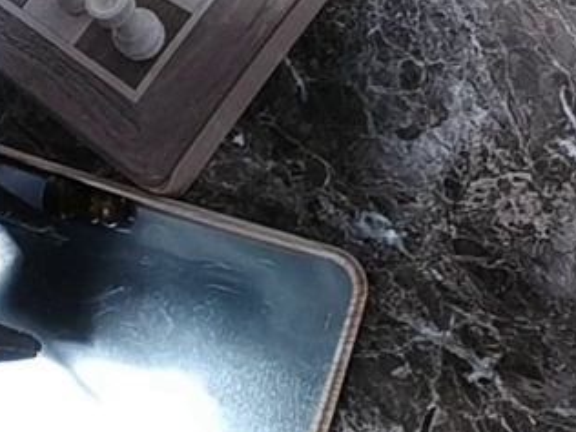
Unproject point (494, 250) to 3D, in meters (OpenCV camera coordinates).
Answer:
(0.067, 0.012, 0.195)

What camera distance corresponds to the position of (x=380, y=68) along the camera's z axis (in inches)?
8.19

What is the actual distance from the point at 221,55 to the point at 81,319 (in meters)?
0.103

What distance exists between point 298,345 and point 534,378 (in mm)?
78

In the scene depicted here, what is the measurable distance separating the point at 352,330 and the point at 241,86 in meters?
0.085

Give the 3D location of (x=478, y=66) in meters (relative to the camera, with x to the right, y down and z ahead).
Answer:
(0.065, -0.051, 0.203)

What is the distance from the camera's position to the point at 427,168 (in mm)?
202

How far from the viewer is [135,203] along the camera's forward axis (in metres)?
0.210

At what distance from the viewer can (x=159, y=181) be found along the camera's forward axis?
0.622 ft

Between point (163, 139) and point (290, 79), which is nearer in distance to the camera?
point (163, 139)

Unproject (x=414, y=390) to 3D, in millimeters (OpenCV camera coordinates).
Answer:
(40, 57, 193)

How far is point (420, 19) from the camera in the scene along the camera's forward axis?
208mm

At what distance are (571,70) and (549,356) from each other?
9.9cm

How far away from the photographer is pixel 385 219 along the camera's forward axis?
0.661ft

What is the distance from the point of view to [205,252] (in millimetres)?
207

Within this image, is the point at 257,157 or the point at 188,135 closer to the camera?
the point at 188,135

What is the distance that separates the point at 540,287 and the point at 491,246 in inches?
0.84

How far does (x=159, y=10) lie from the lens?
0.195m

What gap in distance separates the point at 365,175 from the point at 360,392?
0.071 meters

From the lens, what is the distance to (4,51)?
20.2cm

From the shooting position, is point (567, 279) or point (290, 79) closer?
point (567, 279)
